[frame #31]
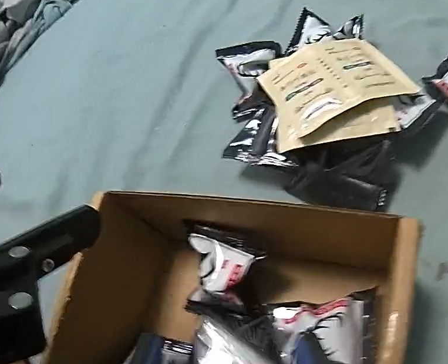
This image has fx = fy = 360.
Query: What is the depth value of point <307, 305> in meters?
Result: 0.188 m
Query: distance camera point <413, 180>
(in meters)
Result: 0.209 m
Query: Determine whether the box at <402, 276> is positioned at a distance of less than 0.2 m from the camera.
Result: yes
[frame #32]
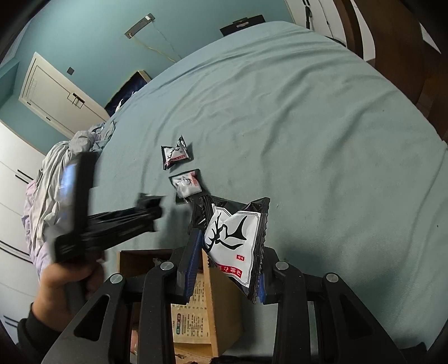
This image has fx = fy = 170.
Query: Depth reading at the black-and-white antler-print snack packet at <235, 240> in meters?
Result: 0.094 m
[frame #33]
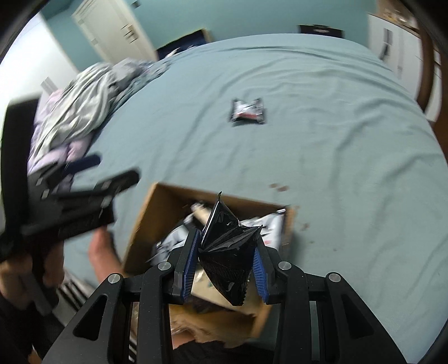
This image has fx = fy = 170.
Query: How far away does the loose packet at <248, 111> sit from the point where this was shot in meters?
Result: 0.296 m
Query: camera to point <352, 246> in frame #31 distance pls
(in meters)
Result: 0.171 m
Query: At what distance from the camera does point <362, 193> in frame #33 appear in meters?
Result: 0.189 m
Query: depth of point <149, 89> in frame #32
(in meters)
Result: 0.708 m
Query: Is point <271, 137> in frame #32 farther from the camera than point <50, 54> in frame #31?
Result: no
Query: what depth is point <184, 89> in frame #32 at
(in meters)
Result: 0.492 m
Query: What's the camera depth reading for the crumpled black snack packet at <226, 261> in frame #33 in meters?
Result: 0.106 m
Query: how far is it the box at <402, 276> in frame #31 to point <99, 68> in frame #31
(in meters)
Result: 0.440 m
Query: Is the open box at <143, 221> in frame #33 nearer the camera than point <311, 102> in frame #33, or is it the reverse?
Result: the open box at <143, 221> in frame #33
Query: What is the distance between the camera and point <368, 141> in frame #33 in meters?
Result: 0.216 m
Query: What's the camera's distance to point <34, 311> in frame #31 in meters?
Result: 0.090 m
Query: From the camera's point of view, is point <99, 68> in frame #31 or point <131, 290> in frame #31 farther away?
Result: point <99, 68> in frame #31
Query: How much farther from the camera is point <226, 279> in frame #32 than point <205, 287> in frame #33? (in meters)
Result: 0.033 m
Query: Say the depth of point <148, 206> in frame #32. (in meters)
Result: 0.230 m
